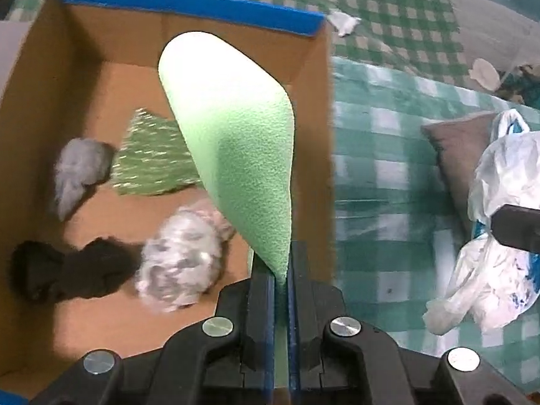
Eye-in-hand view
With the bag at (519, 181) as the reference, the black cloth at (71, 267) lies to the left in the picture.
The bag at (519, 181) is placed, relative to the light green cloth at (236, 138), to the right in this shot.
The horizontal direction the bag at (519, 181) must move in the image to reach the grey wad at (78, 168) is left.
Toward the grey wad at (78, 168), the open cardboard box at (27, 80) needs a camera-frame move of 1.1 inches to the right, 2.6 inches down and 1.5 inches forward.
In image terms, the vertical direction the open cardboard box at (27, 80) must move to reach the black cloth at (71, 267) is down.
